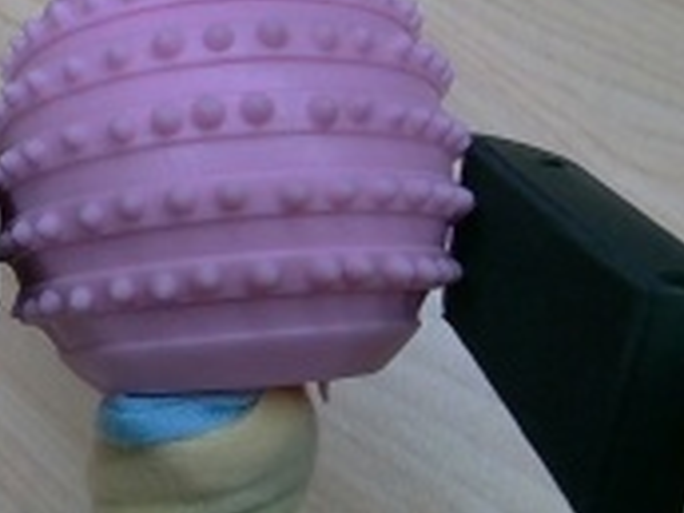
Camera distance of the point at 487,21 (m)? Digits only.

0.216

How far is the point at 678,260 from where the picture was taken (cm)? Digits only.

8.1

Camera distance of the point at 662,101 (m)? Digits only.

0.219

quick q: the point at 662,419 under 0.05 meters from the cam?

No.

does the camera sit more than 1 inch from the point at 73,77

Yes.

